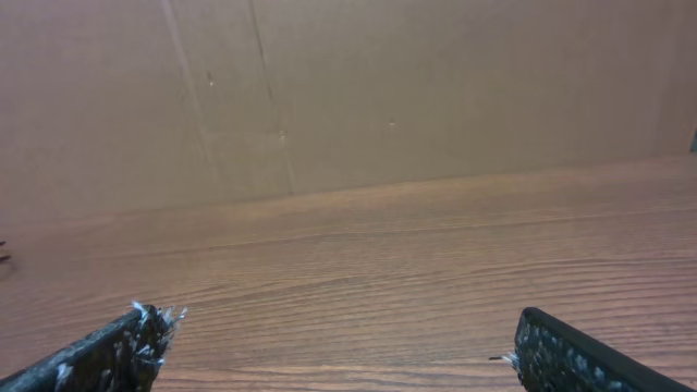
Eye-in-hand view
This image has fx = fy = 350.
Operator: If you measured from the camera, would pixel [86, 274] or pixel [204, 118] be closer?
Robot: Pixel [86, 274]
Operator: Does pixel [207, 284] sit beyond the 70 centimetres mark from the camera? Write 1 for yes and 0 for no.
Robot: 0
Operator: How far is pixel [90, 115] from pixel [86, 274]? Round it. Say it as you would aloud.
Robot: Thirty centimetres
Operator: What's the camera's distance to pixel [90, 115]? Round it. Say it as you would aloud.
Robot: Sixty-four centimetres
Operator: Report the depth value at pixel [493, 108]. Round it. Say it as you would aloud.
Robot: Fifty-seven centimetres
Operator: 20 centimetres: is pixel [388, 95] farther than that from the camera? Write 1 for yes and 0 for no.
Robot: 1
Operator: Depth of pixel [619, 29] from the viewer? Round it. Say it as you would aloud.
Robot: Fifty-one centimetres
